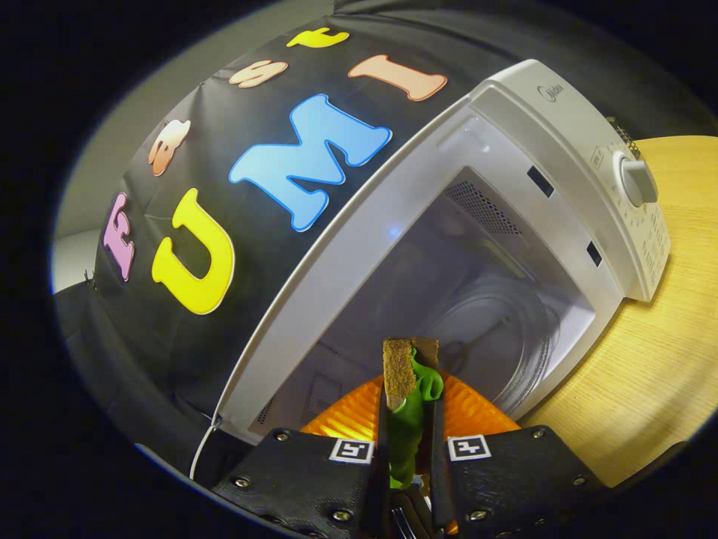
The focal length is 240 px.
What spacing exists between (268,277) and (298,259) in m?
0.091

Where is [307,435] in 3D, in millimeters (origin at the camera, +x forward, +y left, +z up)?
(66, 23, -65)

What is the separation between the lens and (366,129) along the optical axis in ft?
1.634

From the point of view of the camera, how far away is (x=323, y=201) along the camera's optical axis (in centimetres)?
53.7

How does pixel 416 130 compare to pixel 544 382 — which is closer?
pixel 544 382

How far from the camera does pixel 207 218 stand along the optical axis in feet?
1.845

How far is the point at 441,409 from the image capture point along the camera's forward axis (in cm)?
8.4

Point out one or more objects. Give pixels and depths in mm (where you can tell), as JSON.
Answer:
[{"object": "white microwave", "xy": [568, 142]}, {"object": "wooden table", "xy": [695, 299]}, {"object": "orange ribbed toy food", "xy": [344, 415], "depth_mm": 88}, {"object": "glass turntable", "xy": [508, 329]}, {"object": "round knob", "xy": [638, 181]}]

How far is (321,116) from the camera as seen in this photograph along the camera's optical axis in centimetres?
49.8

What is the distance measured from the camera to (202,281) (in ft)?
1.907

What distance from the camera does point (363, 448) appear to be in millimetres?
59

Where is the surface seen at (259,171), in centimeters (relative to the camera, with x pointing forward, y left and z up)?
(53.2, 26.2, 27.5)

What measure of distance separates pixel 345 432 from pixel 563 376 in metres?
0.213

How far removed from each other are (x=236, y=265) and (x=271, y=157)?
31.4 cm

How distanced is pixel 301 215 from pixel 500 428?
560 mm

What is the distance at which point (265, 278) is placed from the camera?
1.872ft

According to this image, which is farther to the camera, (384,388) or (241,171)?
(241,171)

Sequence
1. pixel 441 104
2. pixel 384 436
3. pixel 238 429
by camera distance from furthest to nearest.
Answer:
pixel 441 104
pixel 238 429
pixel 384 436
